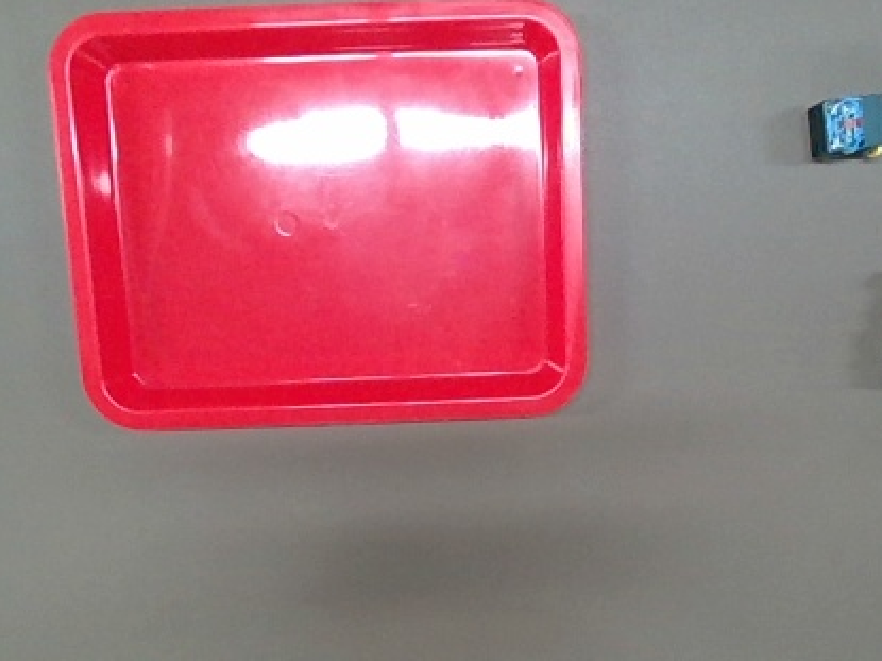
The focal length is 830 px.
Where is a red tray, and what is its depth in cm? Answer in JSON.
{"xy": [321, 18], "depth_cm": 50.3}
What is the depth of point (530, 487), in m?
0.582
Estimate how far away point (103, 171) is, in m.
0.536
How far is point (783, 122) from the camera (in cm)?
54.6
